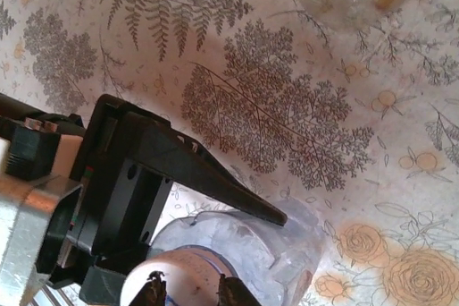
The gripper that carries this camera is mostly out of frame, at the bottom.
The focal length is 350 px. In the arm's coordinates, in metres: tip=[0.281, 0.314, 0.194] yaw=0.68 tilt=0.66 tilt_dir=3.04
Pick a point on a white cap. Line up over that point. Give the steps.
White cap: pixel (192, 269)
Where the gripper would land: (193, 294)
Error right in the image ~ -0.001 m
Error up in the image ~ 0.006 m
Image right, in the arm's axes = (cos(yaw), sin(yaw)) = (cos(0.68), sin(0.68)) = (0.778, 0.629)
Image up, in the arm's axes = (-sin(yaw), cos(yaw)) = (-0.629, 0.778)
Move = error right * image right + error up * image up = -0.001 * (0.778, 0.629) + 0.006 * (-0.629, 0.778) = (-0.005, 0.004) m
Goal = tip + move = (0.281, 0.314) + (-0.005, 0.004) = (0.276, 0.318) m
Length of the move = sqrt((-0.005)**2 + 0.004**2) = 0.006 m
Lined up to begin with (within 0.02 m)? 0.006 < 0.02, so yes
